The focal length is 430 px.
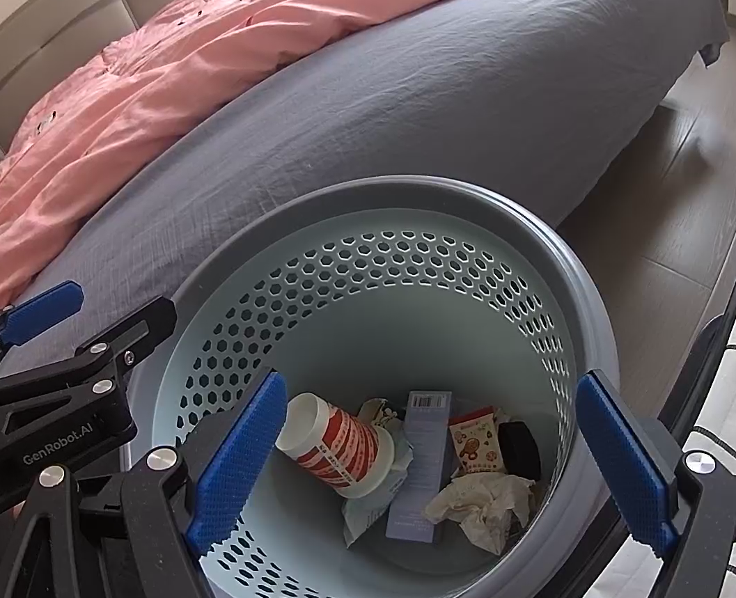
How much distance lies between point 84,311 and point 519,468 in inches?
15.08

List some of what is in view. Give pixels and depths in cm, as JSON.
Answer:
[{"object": "crumpled tissue", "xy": [487, 500], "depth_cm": 32.4}, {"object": "red-and-white paper cup", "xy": [337, 445], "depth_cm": 31.3}, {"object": "small snack wrapper", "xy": [476, 437], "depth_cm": 36.1}, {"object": "barcode", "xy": [429, 399], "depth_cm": 40.6}]

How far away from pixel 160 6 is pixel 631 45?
2036 millimetres

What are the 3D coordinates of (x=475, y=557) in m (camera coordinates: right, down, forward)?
(0.086, 0.232, 0.322)

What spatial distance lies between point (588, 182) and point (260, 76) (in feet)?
1.440

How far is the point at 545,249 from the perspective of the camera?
0.600ft

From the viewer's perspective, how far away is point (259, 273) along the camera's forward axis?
0.294 metres

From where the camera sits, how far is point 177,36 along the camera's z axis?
0.797 m

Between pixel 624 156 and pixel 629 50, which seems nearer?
pixel 629 50

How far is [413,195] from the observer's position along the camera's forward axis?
25.1cm

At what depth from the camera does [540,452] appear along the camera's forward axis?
32.4 cm

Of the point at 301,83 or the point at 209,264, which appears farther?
the point at 301,83

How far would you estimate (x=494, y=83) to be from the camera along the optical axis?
0.352 meters

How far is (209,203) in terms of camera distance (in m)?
0.311

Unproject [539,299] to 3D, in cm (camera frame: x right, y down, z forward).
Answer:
(8.8, 0.1, 20.9)

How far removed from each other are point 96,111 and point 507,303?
55.6 cm

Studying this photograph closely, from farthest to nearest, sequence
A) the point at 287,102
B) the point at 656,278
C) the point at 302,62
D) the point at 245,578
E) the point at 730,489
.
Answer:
the point at 656,278, the point at 302,62, the point at 287,102, the point at 245,578, the point at 730,489

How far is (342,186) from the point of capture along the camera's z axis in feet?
0.877
